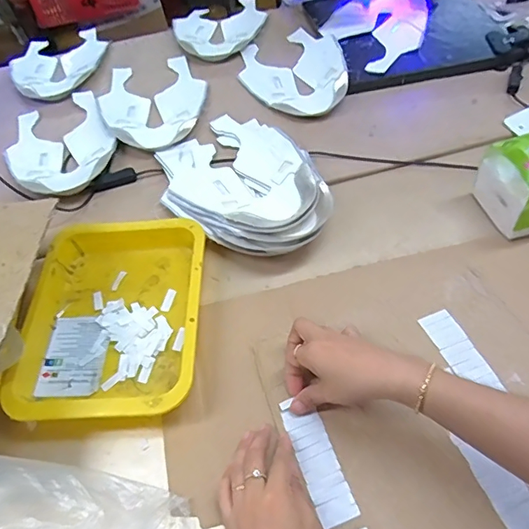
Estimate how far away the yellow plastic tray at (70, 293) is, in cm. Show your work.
Endpoints: (0, 381), (192, 381)
Actual span ~ 22.6 cm
Span in pixels = 192 - 0 = 192 px
Focal length ~ 470 px
Distance = focal length * actual span / span in pixels = 470 * 22.6 / 192 = 55.3 cm
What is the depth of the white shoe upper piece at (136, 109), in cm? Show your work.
Endpoints: (97, 100), (205, 100)
Actual span ~ 18.7 cm
Span in pixels = 205 - 97 = 108 px
Distance = focal length * actual span / span in pixels = 470 * 18.7 / 108 = 81.4 cm
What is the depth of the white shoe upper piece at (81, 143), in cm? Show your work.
Endpoints: (12, 176), (113, 134)
Actual span ~ 17.7 cm
Span in pixels = sqrt((113 - 12)**2 + (176 - 134)**2) = 109 px
Distance = focal length * actual span / span in pixels = 470 * 17.7 / 109 = 76.3 cm
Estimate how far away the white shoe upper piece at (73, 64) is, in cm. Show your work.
Endpoints: (9, 67), (108, 45)
Actual span ~ 19.9 cm
Span in pixels = sqrt((108 - 9)**2 + (67 - 45)**2) = 101 px
Distance = focal length * actual span / span in pixels = 470 * 19.9 / 101 = 92.6 cm
